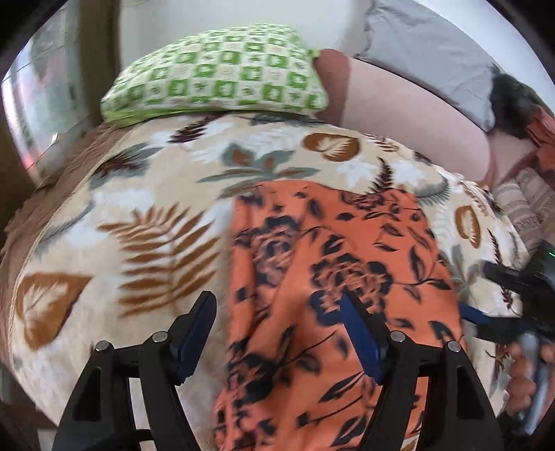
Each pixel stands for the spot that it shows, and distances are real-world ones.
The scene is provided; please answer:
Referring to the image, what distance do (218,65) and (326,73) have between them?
31.3cm

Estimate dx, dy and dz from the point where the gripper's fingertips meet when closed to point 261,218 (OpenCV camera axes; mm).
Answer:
(-13, -53, 63)

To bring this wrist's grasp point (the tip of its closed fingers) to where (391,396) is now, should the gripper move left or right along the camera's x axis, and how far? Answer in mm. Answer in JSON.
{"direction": "right", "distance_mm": 34}

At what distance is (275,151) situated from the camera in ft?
1.150

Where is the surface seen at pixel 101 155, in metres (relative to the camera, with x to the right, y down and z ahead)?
(-0.348, -0.165, 0.293)

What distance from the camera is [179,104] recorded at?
34.2 centimetres

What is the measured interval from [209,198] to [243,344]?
18.8 cm

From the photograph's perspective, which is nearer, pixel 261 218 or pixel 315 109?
pixel 261 218

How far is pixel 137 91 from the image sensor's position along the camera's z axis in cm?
28.6

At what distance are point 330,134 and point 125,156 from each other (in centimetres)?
43.0

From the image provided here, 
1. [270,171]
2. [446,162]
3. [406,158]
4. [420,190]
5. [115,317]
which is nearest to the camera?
[115,317]

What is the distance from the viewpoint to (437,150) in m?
0.491

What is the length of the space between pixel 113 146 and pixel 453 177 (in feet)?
2.919

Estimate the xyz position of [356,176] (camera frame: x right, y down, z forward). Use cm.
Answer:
(14.2, -10.9, 34.7)

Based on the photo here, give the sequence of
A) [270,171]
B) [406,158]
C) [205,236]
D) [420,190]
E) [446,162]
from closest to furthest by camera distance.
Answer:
[205,236]
[270,171]
[420,190]
[406,158]
[446,162]

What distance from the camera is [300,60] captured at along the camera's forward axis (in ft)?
1.101

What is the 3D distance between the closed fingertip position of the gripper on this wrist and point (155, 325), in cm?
11.5

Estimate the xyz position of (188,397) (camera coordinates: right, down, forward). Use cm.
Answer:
(-7.0, 12.6, 12.4)

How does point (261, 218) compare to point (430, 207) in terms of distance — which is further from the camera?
point (430, 207)

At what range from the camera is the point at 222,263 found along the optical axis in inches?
8.20

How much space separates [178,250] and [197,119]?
0.330m

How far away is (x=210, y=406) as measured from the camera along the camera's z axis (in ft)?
0.406

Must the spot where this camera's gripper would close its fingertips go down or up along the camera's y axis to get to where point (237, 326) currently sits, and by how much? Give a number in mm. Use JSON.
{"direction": "down", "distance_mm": 28}

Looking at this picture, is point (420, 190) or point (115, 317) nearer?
point (115, 317)

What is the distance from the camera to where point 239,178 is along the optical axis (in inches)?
11.49

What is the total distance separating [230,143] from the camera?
13.44 inches

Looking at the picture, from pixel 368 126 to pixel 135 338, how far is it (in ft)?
2.162
